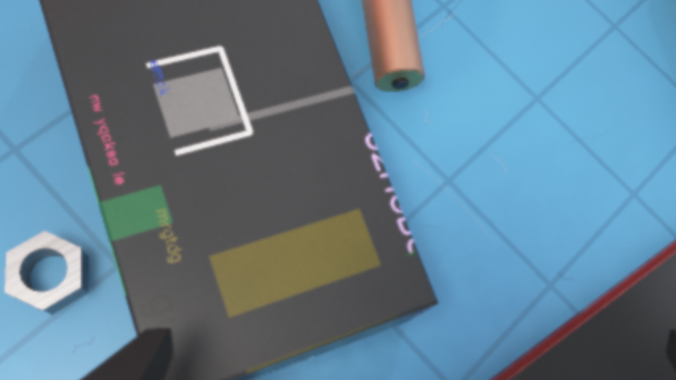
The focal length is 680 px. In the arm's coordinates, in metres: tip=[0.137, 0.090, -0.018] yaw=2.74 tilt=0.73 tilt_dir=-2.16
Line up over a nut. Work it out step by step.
Nut: pixel (35, 254)
Spot straight below the gripper: (364, 364)
Error right in the picture ≈ -0.080 m
Error up in the picture ≈ 0.024 m
Picture right, in the arm's axes = (cos(yaw), sin(yaw)) = (cos(2.74), sin(2.74)) = (-0.920, 0.391)
Picture up, in the arm's axes = (-sin(yaw), cos(yaw)) = (-0.391, -0.920)
Move = error right × picture right + error up × picture up = -0.080 × (-0.920, 0.391) + 0.024 × (-0.391, -0.920) = (0.064, -0.053) m
Target = tip + move = (0.137, 0.090) + (0.064, -0.053) = (0.201, 0.037) m
Distance to move = √(0.064² + (-0.053)²) = 0.083 m
Lined up before moving (within 0.02 m)? 0.083 ≥ 0.02, so no
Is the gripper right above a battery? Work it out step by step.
Battery: pixel (387, 5)
Spot straight below the gripper: (364, 364)
Error right in the picture ≈ 0.003 m
Error up in the picture ≈ 0.096 m
Picture right, in the arm's axes = (cos(yaw), sin(yaw)) = (cos(2.74), sin(2.74)) = (-0.920, 0.391)
Picture up, in the arm's axes = (-sin(yaw), cos(yaw)) = (-0.391, -0.920)
Move = error right × picture right + error up × picture up = 0.003 × (-0.920, 0.391) + 0.096 × (-0.391, -0.920) = (-0.040, -0.087) m
Target = tip + move = (0.137, 0.090) + (-0.040, -0.087) = (0.097, 0.003) m
Distance to move = √((-0.040)² + (-0.087)²) = 0.096 m
Lined up (within 0.02 m)? 0.096 ≥ 0.02, so no
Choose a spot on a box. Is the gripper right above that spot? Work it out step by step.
Box: pixel (225, 144)
Spot straight below the gripper: (364, 364)
Error right in the picture ≈ -0.037 m
Error up in the picture ≈ 0.044 m
Picture right, in the arm's axes = (cos(yaw), sin(yaw)) = (cos(2.74), sin(2.74)) = (-0.920, 0.391)
Picture up, in the arm's axes = (-sin(yaw), cos(yaw)) = (-0.391, -0.920)
Move = error right × picture right + error up × picture up = -0.037 × (-0.920, 0.391) + 0.044 × (-0.391, -0.920) = (0.017, -0.055) m
Target = tip + move = (0.137, 0.090) + (0.017, -0.055) = (0.154, 0.035) m
Distance to move = √(0.017² + (-0.055)²) = 0.058 m
Lined up (within 0.02 m)? 0.058 ≥ 0.02, so no
